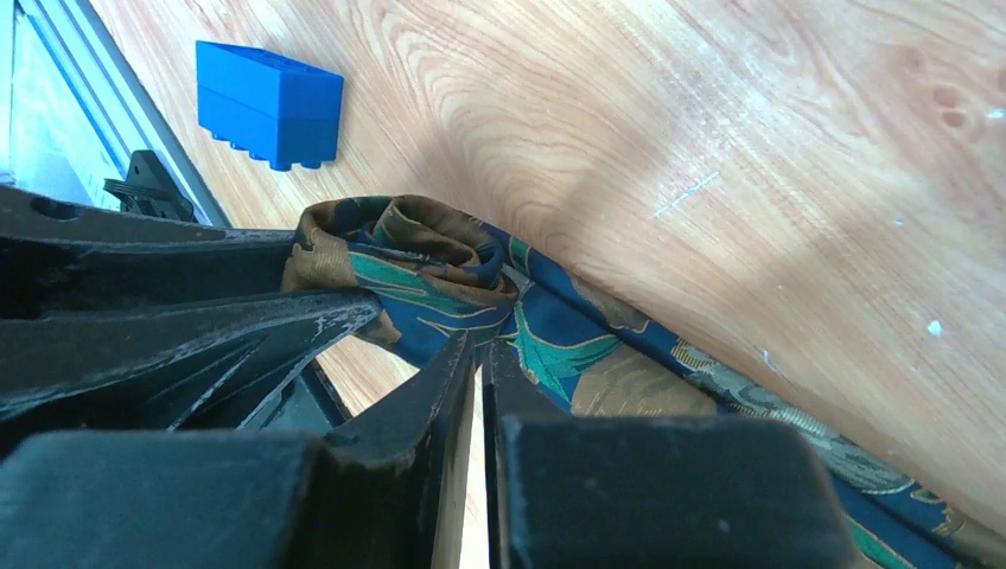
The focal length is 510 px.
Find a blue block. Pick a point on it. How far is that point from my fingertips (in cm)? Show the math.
Where the fingertips would meet: pixel (477, 343), depth ≈ 14.9 cm
Blue block: pixel (274, 83), depth ≈ 20.3 cm
Forward = object depth - fingertip depth = 20.3 - 14.9 = 5.4 cm
Right of the fingertips ≈ -8.4 cm
Down from the fingertips ≈ -9.8 cm
Distance = √(forward² + right² + down²) = √(5.4² + (-8.4)² + (-9.8)²) = 14.0 cm
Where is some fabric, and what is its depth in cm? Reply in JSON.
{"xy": [459, 277], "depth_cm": 16.2}
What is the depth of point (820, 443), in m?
0.145
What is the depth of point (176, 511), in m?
0.030
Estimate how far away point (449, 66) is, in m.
0.192
